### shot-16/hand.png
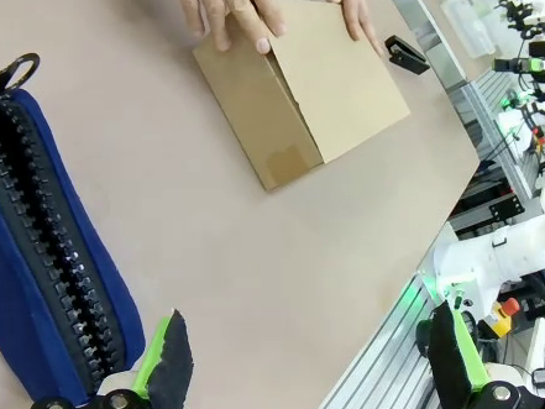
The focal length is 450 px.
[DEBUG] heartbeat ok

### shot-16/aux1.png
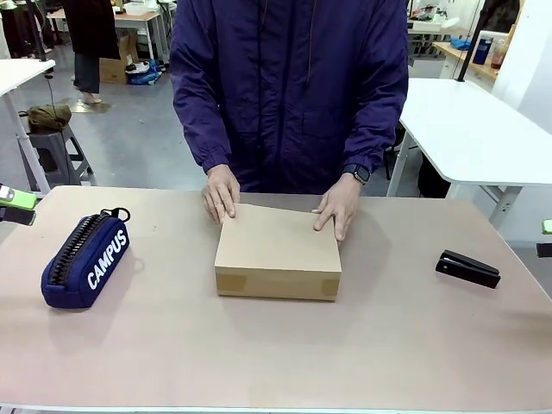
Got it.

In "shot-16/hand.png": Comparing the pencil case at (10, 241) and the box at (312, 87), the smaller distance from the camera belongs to the pencil case.
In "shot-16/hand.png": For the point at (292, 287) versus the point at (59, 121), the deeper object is the point at (292, 287).
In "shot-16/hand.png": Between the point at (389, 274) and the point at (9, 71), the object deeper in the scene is the point at (389, 274).
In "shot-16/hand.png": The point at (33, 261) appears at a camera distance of 8.4 inches.
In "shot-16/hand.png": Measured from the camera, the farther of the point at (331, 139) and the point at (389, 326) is the point at (389, 326).
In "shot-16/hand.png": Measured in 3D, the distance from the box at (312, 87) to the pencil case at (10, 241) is 13.1 inches.
